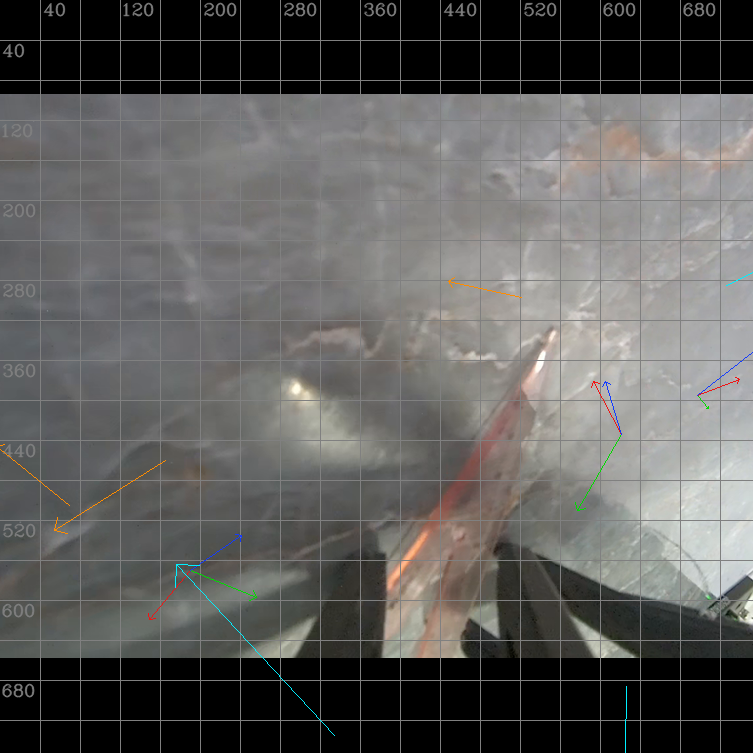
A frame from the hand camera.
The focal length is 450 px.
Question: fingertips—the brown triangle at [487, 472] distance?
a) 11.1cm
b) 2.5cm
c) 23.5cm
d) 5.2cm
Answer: b

